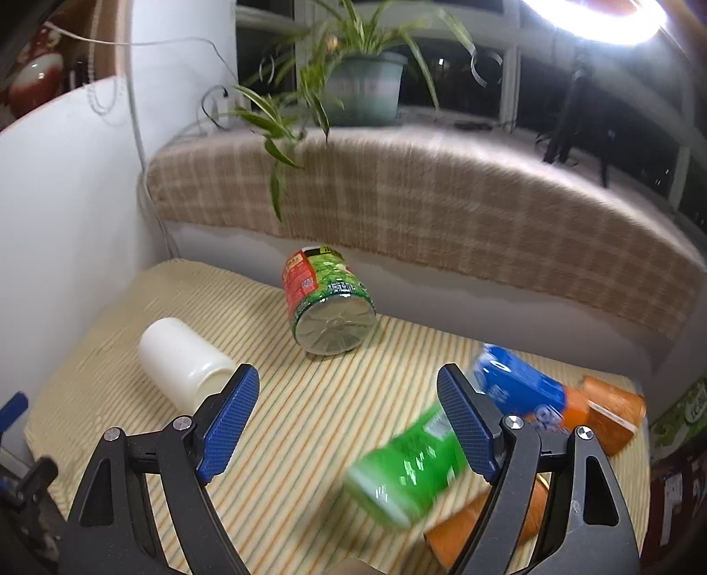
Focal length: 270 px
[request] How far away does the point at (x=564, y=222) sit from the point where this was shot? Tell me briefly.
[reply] Close to 19.9 cm.
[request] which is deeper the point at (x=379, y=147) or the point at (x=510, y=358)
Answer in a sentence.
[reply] The more distant is the point at (x=379, y=147).
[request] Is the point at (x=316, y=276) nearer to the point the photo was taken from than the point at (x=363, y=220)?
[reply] yes
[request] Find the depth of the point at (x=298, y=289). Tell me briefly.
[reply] Maybe 25.2 cm.
